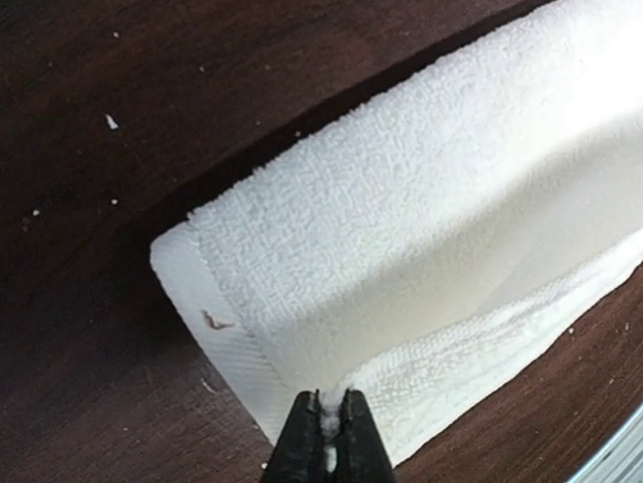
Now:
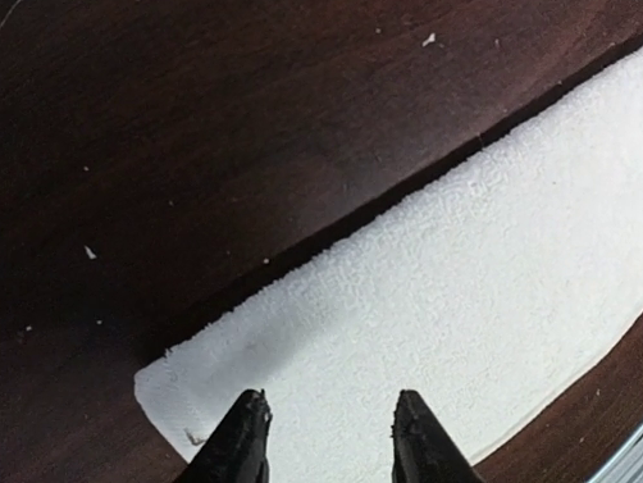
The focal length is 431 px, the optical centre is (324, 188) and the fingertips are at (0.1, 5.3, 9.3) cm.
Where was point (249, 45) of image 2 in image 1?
out of view
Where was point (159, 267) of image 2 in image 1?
[185, 135]
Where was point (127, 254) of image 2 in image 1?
[152, 122]
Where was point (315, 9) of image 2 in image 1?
out of view
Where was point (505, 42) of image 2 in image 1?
out of view
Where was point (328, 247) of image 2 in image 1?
[365, 101]
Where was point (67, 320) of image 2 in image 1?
[79, 201]
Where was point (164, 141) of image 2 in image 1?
[199, 8]
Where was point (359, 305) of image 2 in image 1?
[403, 161]
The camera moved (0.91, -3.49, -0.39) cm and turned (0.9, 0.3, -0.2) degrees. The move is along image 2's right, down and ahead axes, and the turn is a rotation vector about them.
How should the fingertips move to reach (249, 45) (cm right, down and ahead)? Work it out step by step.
Same point in image 1: out of view, so can't triangulate
Depth ≈ 11.5 cm
Right of the camera ≈ -2.1 cm
Down from the camera ≈ -4.0 cm
From the fingertips = (right, down, depth) − fingertips = (-2.1, -4.0, 11.5) − (0.1, 5.3, 9.3) = (-2.2, -9.3, 2.2) cm
Would the fingertips close on that exact spot? no
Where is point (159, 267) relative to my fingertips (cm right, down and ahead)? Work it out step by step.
Same point in image 1: (185, 135)
Lens distortion: small
Corrected for the turn = (185, 135) rotated by (-0.9, -0.3, 0.2) degrees = (183, 141)
Disparity in y = 141 − 267 = -126 px
Pixels from centre = 141 − 188 = -47 px
Depth = (focal length × move down − pixels from centre × move ahead) ÷ disparity = (431 × (-3.49) − (-47) × (-0.39)) ÷ (-126) = (-1504.19 − 18.33) ÷ (-126) = -1522.52 ÷ (-126) = 12.1 cm
Right of the camera ≈ -4.9 cm
Down from the camera ≈ 2.3 cm
From the fingertips = (right, down, depth) − fingertips = (-4.9, 2.3, 12.1) − (0.1, 5.3, 9.3) = (-5.0, -3.0, 2.8) cm
Would the fingertips close on that exact spot? no
